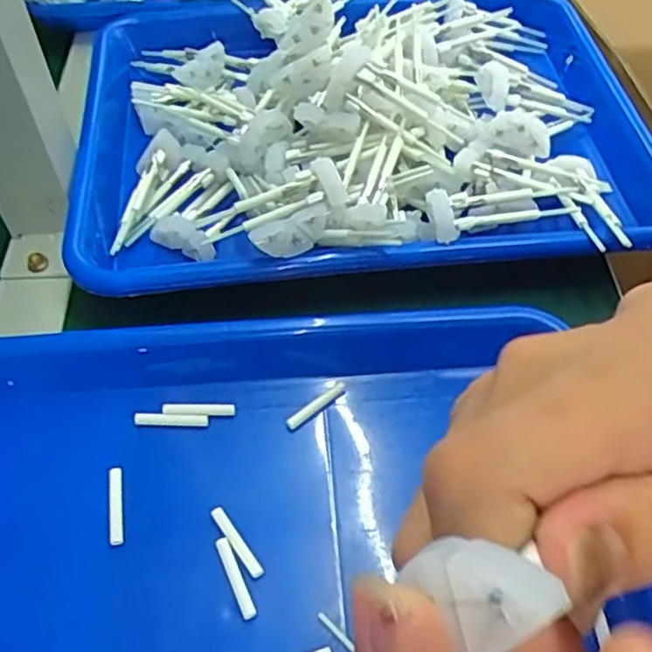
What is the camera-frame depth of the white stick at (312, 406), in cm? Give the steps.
Opposite edges: (287, 428), (345, 385)
Actual size parallel to the image plane ≈ 3.4 cm
Size in pixels = sqrt((345 - 287)^2 + (428 - 385)^2) = 72 px
Focal length ≈ 680 px
Distance = focal length * actual size / size in pixels = 680 * 3.4 / 72 = 32.1 cm
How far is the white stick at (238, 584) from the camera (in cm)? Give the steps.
Opposite edges: (220, 537), (251, 619)
Actual size parallel to the image plane ≈ 3.5 cm
Size in pixels = sqrt((251 - 220)^2 + (619 - 537)^2) = 88 px
Distance = focal length * actual size / size in pixels = 680 * 3.5 / 88 = 27.0 cm
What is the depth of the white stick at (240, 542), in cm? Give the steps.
Opposite edges: (213, 509), (260, 577)
Actual size parallel to the image plane ≈ 3.4 cm
Size in pixels = sqrt((260 - 213)^2 + (577 - 509)^2) = 83 px
Distance = focal length * actual size / size in pixels = 680 * 3.4 / 83 = 27.9 cm
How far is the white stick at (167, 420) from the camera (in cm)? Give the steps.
Opposite edges: (133, 419), (209, 421)
Actual size parallel to the image plane ≈ 3.5 cm
Size in pixels = sqrt((209 - 133)^2 + (421 - 419)^2) = 76 px
Distance = focal length * actual size / size in pixels = 680 * 3.5 / 76 = 31.3 cm
